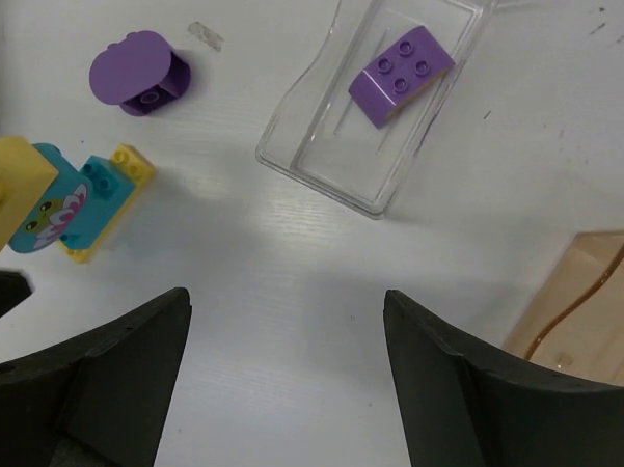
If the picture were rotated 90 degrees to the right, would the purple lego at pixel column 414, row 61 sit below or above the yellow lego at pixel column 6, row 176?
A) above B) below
B
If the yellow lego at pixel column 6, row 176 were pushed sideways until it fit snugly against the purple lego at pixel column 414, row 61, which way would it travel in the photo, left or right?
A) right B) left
A
